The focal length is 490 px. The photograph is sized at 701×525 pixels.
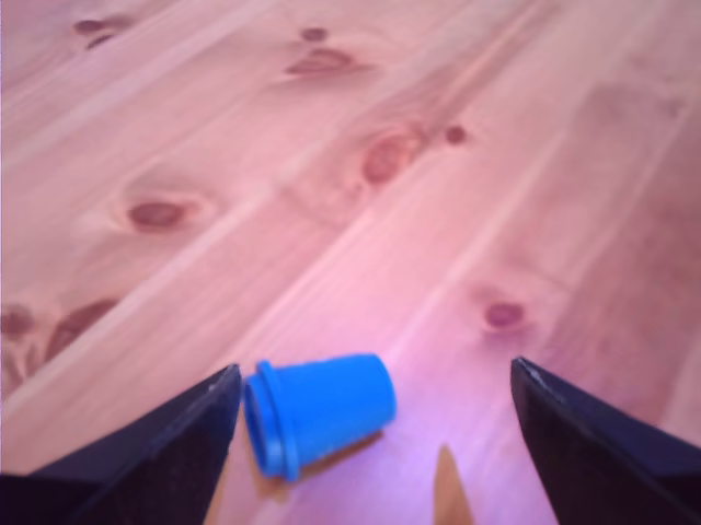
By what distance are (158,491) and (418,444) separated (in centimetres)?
10.1

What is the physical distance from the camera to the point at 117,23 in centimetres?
28.9

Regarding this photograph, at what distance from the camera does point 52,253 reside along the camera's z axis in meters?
0.20

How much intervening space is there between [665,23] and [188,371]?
0.35 m

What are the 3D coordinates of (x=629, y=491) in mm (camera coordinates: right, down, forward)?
(44, 36, 79)

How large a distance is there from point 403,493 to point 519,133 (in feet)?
0.60

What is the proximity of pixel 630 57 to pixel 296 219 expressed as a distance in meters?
0.23

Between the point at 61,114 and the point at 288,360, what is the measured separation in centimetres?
17.6

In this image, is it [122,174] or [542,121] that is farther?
[542,121]

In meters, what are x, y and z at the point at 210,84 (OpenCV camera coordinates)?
(-0.076, -0.097, 0.264)

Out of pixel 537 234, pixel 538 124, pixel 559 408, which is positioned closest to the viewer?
pixel 559 408

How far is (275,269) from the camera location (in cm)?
20.4

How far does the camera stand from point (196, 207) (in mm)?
220

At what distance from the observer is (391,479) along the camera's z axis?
0.16m

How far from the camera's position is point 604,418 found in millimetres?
92

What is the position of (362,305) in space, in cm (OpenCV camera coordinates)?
(0.3, 1.6, 19.7)

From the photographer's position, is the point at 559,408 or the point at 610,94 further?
the point at 610,94

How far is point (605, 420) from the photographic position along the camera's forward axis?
9.1cm

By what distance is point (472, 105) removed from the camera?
10.46 inches

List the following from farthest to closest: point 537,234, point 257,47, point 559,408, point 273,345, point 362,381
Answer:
point 257,47 → point 537,234 → point 273,345 → point 362,381 → point 559,408

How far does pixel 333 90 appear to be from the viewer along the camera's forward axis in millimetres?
267

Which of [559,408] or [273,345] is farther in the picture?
[273,345]

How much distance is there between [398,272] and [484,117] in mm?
110
